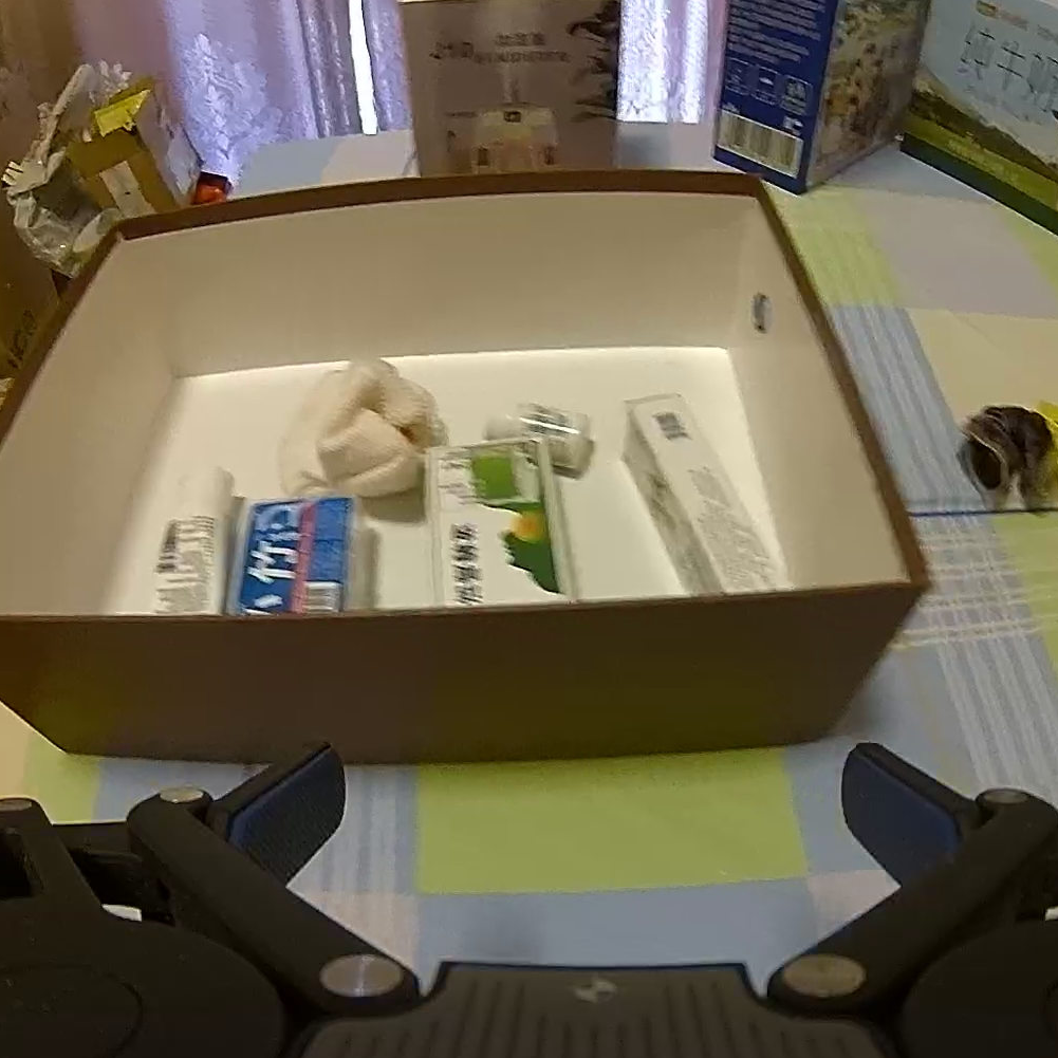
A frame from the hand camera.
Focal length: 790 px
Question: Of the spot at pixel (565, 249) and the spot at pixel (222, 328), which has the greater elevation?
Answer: The spot at pixel (565, 249)

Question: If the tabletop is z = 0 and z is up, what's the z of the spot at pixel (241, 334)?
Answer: 1.2 in

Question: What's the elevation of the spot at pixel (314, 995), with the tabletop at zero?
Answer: 8.9 in

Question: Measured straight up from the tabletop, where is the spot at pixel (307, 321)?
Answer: 1.3 in

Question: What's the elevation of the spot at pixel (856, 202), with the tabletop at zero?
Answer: 0.0 in

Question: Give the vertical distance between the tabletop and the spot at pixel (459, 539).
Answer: 1.2 in

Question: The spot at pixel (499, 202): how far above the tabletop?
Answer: 3.9 in

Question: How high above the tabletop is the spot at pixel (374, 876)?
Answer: 0.0 in

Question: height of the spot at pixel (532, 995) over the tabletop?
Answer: 8.9 in

